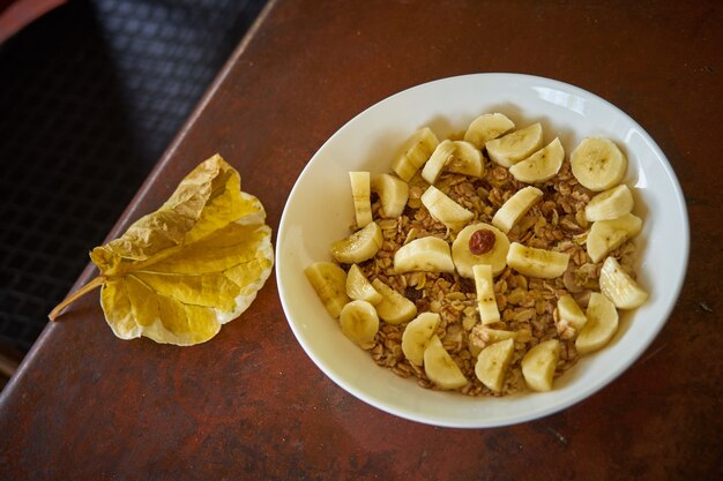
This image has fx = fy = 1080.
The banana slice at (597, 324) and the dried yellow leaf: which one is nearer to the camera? the banana slice
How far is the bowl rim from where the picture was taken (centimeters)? 52.0 cm
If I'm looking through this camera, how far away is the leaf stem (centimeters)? 65.7 cm
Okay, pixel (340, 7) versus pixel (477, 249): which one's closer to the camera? pixel (477, 249)
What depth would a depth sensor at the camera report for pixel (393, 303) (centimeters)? 58.7 cm
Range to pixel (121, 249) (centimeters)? 63.2 cm
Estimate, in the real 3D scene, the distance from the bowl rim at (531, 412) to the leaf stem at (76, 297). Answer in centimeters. 29.5 cm
